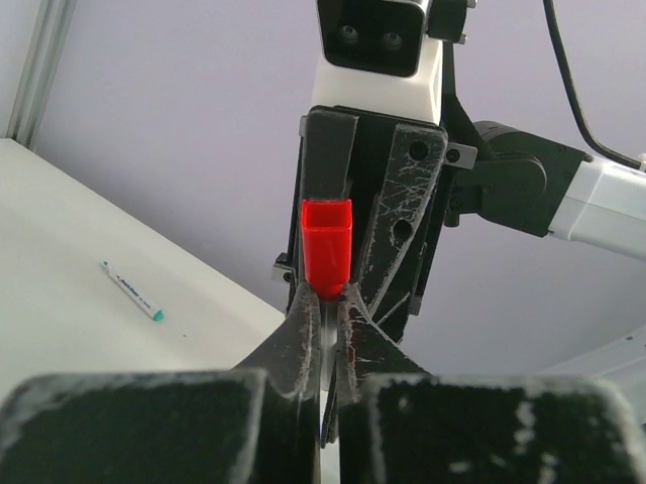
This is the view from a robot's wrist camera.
Range to the red cap @ (326, 247)? Use a full sentence.
The picture puts the red cap @ (326, 247) at a depth of 11.5 cm.
If I'm looking through this camera, how far away is the spot at (281, 242)? Use a full sentence.
Looking through the camera, the spot at (281, 242) is about 70.9 cm away.
Please compare the spot at (141, 258) and the spot at (579, 154) and say which is nearer to the camera. Use a full sentence.
Comparing the spot at (141, 258) with the spot at (579, 154), the nearer to the camera is the spot at (579, 154).
Of the spot at (4, 150) and the spot at (613, 225), which lies nearer to the camera? Use a full sentence.
In the comparison between the spot at (4, 150) and the spot at (613, 225), the closer to the camera is the spot at (613, 225).
How far away does the spot at (558, 309) sit from the point where this was shot? Use a full sentence.
The distance between the camera and the spot at (558, 309) comes out to 63.5 cm.
